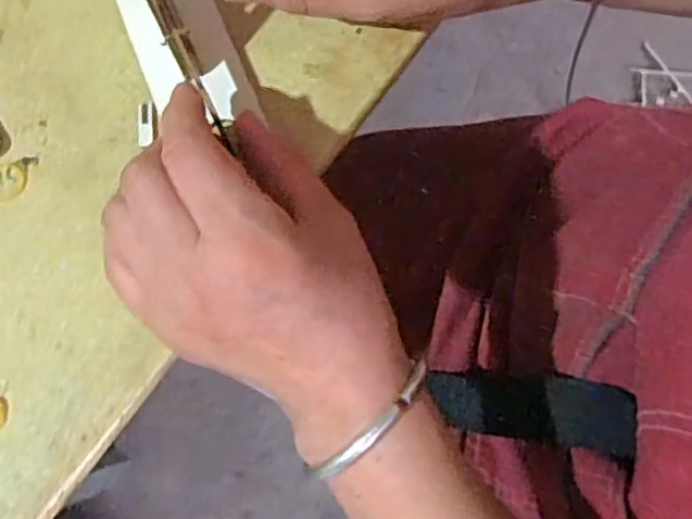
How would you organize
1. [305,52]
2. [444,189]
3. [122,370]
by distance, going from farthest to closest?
[444,189] > [305,52] > [122,370]

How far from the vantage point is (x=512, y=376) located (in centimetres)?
41.1

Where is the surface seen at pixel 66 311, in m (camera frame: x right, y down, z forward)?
(-0.122, 0.021, 0.316)

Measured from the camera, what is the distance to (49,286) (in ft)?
1.047

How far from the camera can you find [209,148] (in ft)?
0.859

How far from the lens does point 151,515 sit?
1.013 metres

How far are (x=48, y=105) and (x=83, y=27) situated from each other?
4.4 cm

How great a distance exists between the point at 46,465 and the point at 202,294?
106 mm

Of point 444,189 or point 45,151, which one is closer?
point 45,151

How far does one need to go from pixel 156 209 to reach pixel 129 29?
4.85 inches

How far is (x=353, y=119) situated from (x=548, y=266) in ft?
0.576

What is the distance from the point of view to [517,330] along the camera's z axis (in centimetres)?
43.1

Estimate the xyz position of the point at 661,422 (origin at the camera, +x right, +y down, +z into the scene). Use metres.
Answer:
(0.108, 0.055, 0.259)

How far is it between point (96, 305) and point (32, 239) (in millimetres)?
46

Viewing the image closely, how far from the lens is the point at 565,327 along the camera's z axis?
0.398 meters

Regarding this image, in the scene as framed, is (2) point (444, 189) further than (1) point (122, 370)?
Yes

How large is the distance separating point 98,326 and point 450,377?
0.241 m

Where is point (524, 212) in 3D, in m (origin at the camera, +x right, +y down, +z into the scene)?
(0.122, -0.034, 0.494)

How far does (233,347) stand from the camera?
0.926 feet

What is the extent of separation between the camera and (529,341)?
0.415m

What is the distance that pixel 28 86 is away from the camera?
337 mm

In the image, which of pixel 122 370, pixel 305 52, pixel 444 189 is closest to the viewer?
pixel 122 370
